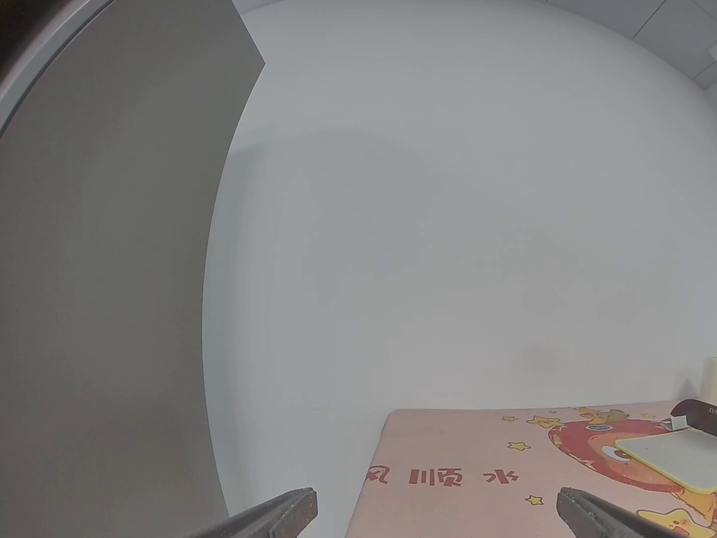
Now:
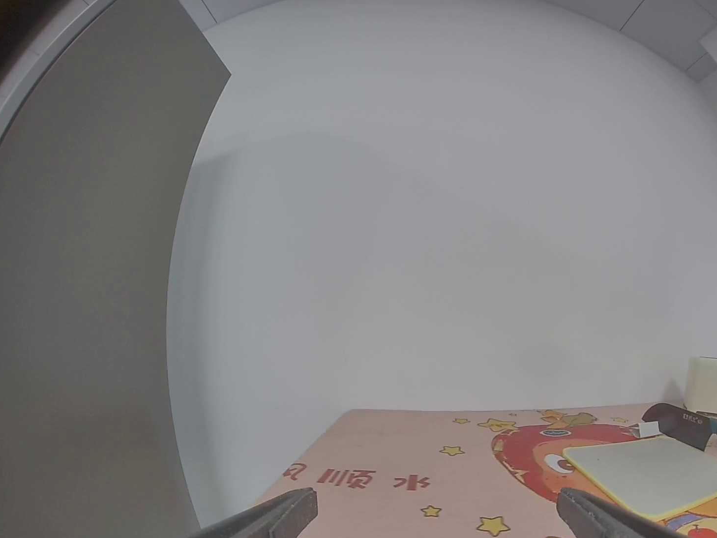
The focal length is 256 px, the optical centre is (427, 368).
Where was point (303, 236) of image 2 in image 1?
[343, 232]
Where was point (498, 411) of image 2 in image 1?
[538, 409]
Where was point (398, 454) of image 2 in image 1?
[470, 451]
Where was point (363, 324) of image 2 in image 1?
[408, 324]
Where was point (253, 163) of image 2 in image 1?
[286, 156]
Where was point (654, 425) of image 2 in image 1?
[683, 418]
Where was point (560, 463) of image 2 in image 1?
[616, 453]
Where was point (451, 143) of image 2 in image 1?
[489, 147]
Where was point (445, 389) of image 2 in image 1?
[488, 388]
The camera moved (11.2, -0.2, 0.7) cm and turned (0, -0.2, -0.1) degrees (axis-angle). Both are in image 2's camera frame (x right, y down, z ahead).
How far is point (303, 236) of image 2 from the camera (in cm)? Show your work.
Same point in image 1: (343, 232)
Lens distortion: too large to triangulate
Depth ≈ 57.7 cm
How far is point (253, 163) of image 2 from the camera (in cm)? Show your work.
Same point in image 1: (286, 156)
Lens distortion: too large to triangulate
Depth ≈ 54.0 cm
